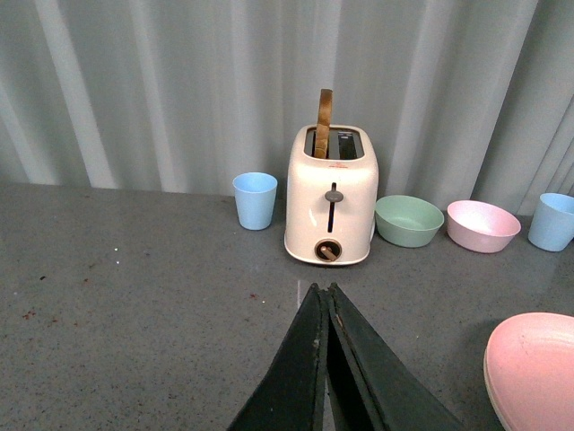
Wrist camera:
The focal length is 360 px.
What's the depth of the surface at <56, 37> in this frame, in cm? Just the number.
59.7
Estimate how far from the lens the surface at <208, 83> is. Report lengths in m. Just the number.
0.651
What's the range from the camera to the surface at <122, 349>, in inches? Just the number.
16.4
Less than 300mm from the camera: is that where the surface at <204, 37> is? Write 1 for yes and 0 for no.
0
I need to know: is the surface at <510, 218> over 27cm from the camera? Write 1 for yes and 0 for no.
1
